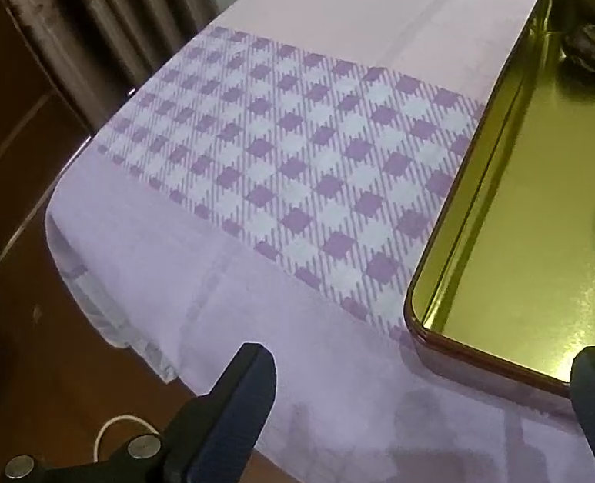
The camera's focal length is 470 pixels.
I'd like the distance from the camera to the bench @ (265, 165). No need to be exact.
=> It's about 0.26 m away.
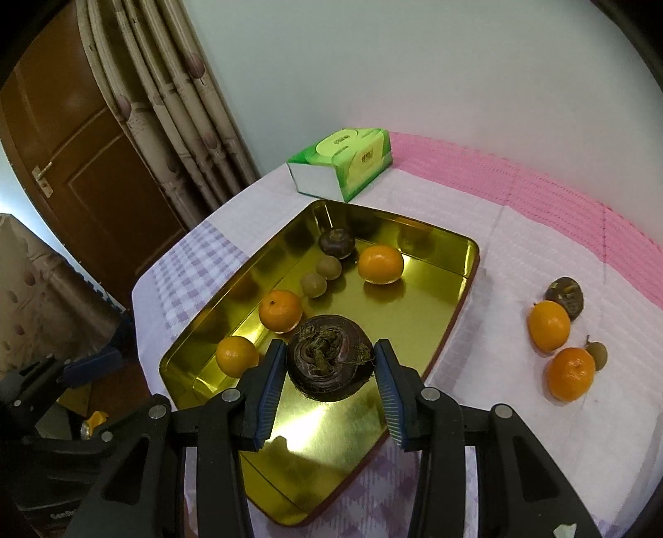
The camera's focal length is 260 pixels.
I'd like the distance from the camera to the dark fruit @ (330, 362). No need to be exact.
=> It's about 0.10 m away.
